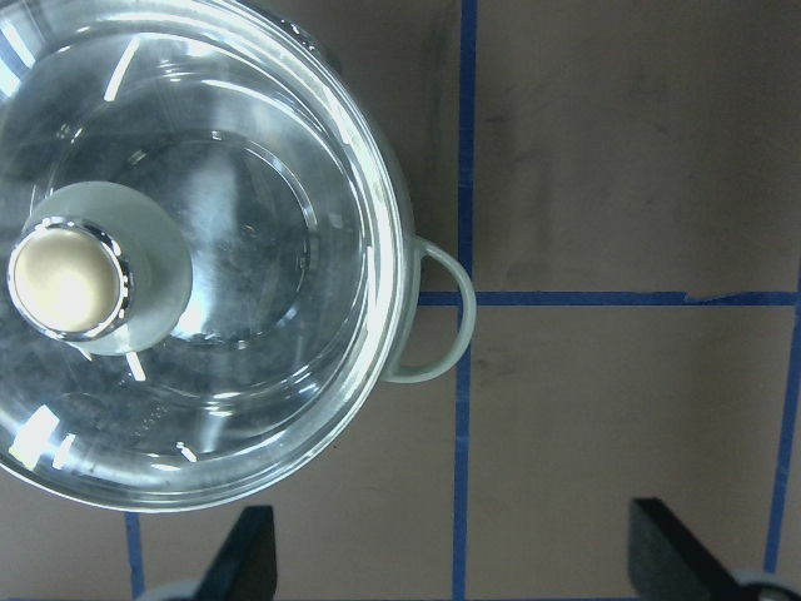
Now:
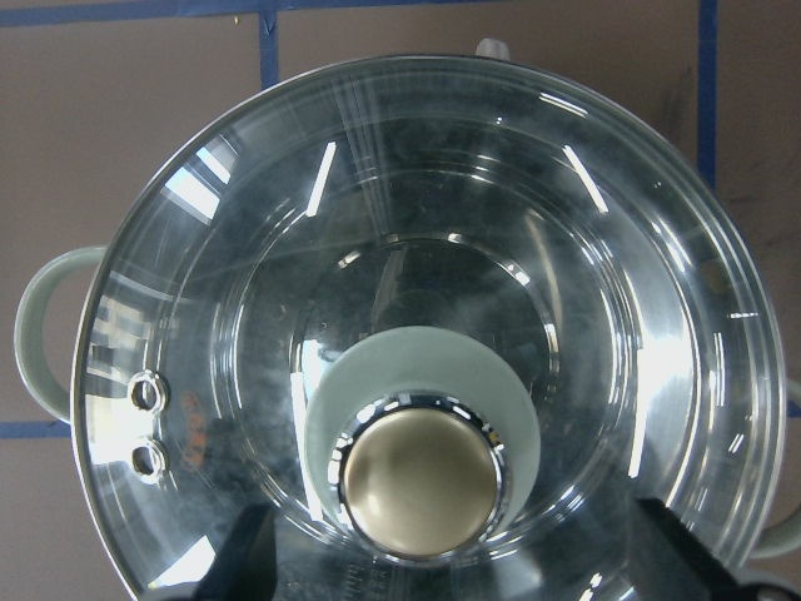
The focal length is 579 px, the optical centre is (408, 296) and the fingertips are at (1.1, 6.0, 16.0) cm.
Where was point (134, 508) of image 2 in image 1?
out of view
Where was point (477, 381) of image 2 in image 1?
[122, 214]
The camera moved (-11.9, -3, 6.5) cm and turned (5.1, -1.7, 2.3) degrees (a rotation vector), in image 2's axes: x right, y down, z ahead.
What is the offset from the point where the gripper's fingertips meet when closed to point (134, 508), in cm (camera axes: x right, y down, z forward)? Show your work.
Same point in image 1: out of view, so can't triangulate
Depth ≈ 20.0 cm
Right of the camera = (x − centre x) × depth / focal length = (134 − 408) × 20.0 / 579 = -9.5 cm
Down from the camera = (y − centre y) × depth / focal length = (508 − 296) × 20.0 / 579 = 7.3 cm
Offset = (right, down, depth) − fingertips = (-9.5, 7.3, 20.0) − (1.1, 6.0, 16.0) = (-10.6, 1.3, 4.0) cm
Is that point where the fingertips would close? no
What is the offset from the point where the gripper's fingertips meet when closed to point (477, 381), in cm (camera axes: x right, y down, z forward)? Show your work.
Same point in image 1: (122, 214)
Lens distortion: small
Corrected for the turn = (122, 214) rotated by (-5.1, 1.7, -2.3) degrees = (143, 278)
Disparity in x = 143 − 477 = -334 px
Pixels from centre = 143 − 408 = -265 px
Depth = (focal length × move right − pixels from centre × move ahead) / disparity = (579 × (-11.9) − (-265) × 6.5) / (-334) = (-6890.1 − (-1722.5)) / (-334) = -5167.6 / (-334) = 15.5 cm
Right of the camera = (x − centre x) × depth / focal length = (477 − 408) × 15.5 / 579 = 1.8 cm
Down from the camera = (y − centre y) × depth / focal length = (381 − 296) × 15.5 / 579 = 2.3 cm
Offset = (right, down, depth) − fingertips = (1.8, 2.3, 15.5) − (1.1, 6.0, 16.0) = (0.7, -3.7, -0.5) cm
Is that point where the fingertips would close? no
